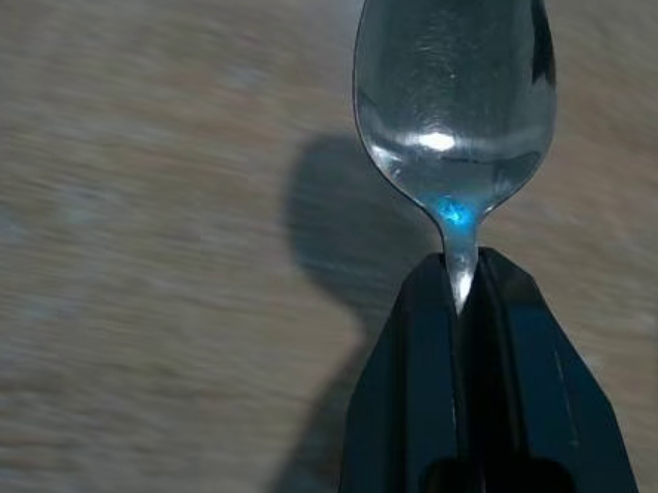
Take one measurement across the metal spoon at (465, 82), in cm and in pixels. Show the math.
Real span ≈ 4.0 cm
Edges: (354, 82), (554, 82)
Apparent span = 554 − 354 = 200 px
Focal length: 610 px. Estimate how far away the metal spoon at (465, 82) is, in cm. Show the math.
Depth = focal length × real span / apparent span = 610 × 4.0 / 200 = 12.2 cm
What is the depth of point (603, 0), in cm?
24.6
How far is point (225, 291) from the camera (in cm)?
13.3
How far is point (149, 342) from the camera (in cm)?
12.3
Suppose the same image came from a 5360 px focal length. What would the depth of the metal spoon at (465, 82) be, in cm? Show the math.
Depth = focal length × real span / apparent span = 5360 × 4.0 / 200 = 107.2 cm
